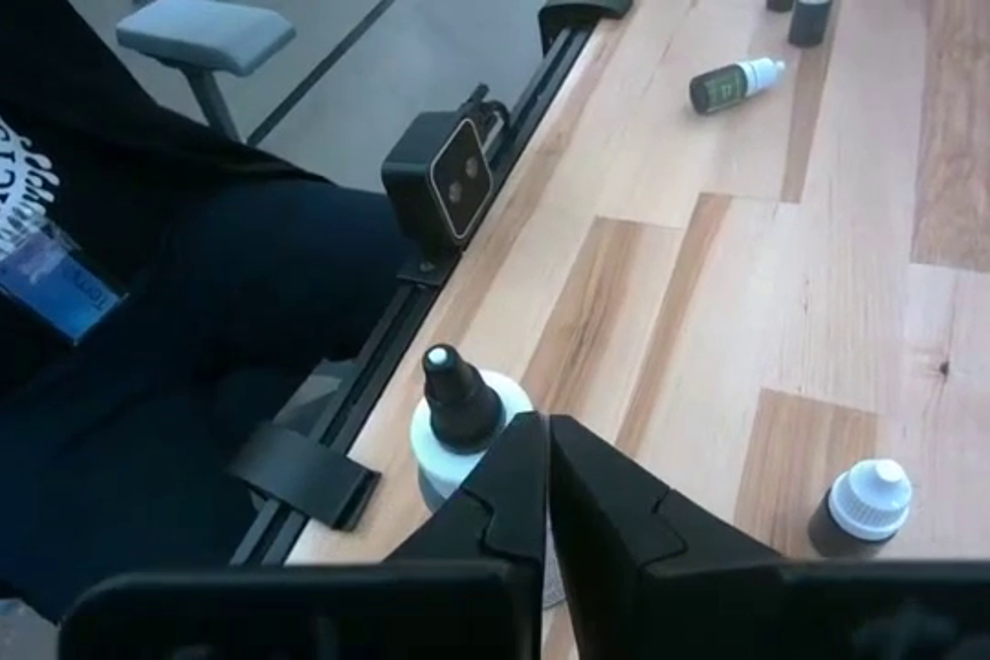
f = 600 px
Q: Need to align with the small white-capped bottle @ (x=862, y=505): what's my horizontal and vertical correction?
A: Right: 3.4 inches, down: 1.6 inches.
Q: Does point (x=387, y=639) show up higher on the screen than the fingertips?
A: No.
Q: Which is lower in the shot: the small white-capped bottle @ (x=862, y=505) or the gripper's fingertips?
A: The small white-capped bottle @ (x=862, y=505).
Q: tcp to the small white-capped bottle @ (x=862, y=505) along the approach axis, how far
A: About 1.3 inches.
